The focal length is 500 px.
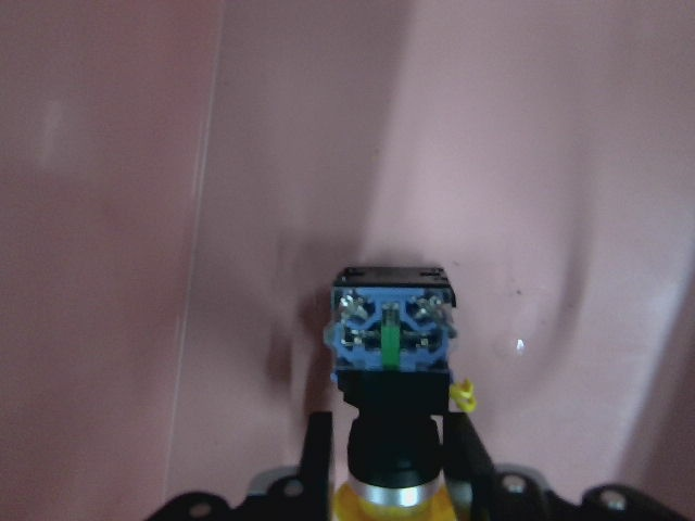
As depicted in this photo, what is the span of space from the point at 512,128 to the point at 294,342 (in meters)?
0.10

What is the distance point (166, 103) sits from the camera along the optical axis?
5.58 inches

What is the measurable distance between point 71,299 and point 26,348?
1.5cm

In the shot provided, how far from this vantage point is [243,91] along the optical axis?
160 millimetres

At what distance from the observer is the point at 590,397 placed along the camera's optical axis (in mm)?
165

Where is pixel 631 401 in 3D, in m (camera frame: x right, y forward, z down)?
(0.092, 0.164, 0.045)

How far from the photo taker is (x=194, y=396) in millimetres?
180

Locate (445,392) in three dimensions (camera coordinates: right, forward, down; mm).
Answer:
(25, 129, 33)

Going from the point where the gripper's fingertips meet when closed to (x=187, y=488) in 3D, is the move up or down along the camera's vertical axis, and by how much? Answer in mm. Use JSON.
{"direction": "down", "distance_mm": 27}

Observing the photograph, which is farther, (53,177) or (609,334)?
(609,334)

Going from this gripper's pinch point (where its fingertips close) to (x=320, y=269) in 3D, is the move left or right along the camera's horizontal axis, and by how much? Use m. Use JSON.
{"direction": "left", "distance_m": 0.022}

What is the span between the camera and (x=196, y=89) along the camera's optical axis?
0.505ft

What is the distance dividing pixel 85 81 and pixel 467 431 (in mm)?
130

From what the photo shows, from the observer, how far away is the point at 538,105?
0.497 ft

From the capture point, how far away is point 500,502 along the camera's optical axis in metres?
0.11

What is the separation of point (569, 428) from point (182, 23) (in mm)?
174

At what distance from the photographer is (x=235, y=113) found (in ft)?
0.53

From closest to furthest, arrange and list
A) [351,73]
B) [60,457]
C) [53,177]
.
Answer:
[53,177], [60,457], [351,73]

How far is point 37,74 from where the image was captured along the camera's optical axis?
0.320 feet

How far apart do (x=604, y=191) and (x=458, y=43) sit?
0.206 ft

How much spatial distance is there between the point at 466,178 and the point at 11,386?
0.429ft

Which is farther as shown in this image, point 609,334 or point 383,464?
point 609,334

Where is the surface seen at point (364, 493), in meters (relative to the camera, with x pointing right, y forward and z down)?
(0.004, 0.136, 0.062)

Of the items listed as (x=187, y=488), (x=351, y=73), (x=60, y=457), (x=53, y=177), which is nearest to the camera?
(x=53, y=177)

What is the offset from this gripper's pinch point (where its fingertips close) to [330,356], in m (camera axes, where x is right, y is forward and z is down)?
(-0.018, 0.012, -0.026)

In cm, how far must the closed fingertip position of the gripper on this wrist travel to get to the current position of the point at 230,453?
6.1

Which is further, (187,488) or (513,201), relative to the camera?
(187,488)
